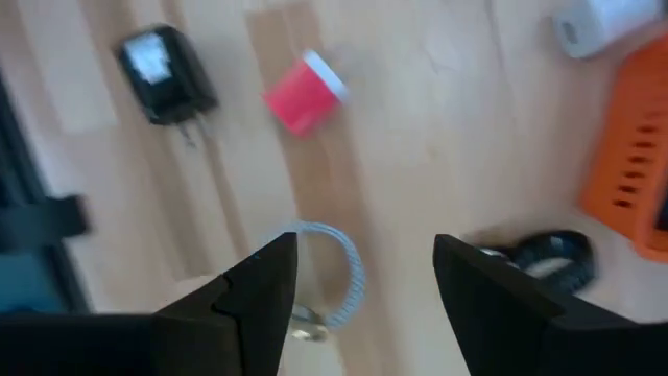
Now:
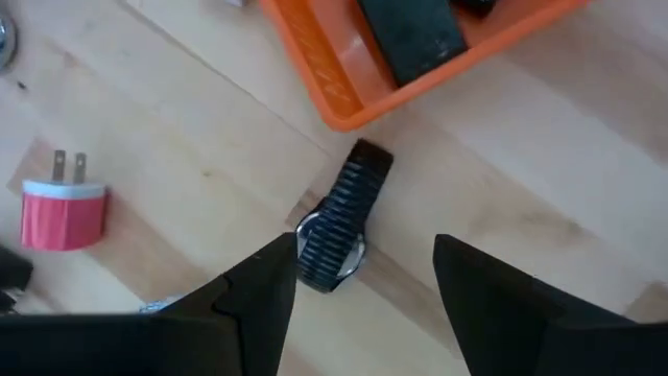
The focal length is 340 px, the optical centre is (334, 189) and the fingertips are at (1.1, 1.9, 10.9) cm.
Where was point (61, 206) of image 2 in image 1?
[314, 84]
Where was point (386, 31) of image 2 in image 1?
out of view
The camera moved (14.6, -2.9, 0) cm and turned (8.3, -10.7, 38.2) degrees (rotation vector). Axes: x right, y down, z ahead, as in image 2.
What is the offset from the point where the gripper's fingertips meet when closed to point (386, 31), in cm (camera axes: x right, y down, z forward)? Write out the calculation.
Same point in image 1: out of view, so can't triangulate
Depth by eye ≈ 14.5 cm
Right of the camera = (x − centre x) × depth ÷ focal length = (386 − 334) × 14.5 ÷ 340 = 2.2 cm
Down from the camera = (y − centre y) × depth ÷ focal length = (31 − 189) × 14.5 ÷ 340 = -6.7 cm
Offset = (right, down, depth) − fingertips = (2.2, -6.7, 14.5) − (1.1, 1.9, 10.9) = (1.1, -8.6, 3.6) cm
If I closed now, would that point be between the fingertips? no
